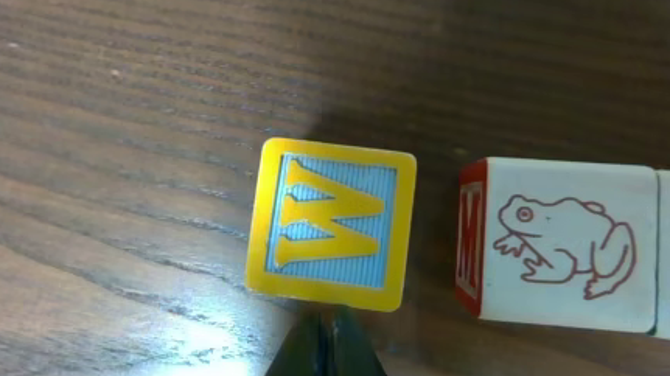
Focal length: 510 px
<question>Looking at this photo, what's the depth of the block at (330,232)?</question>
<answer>9.5 cm, roughly.</answer>
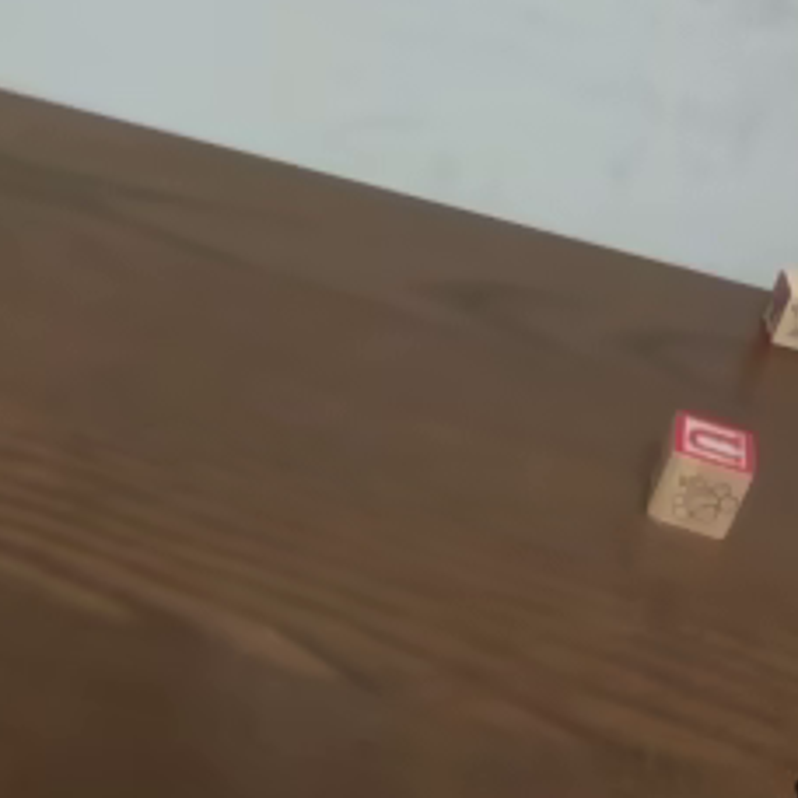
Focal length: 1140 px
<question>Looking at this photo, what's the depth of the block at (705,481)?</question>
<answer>40.5 cm, roughly.</answer>
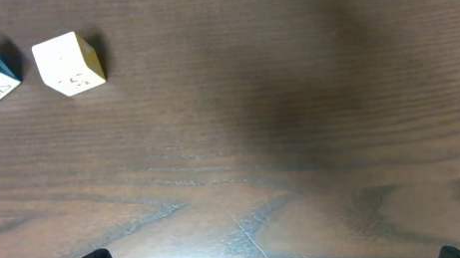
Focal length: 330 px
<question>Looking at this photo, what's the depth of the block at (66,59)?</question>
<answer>21.9 cm, roughly.</answer>
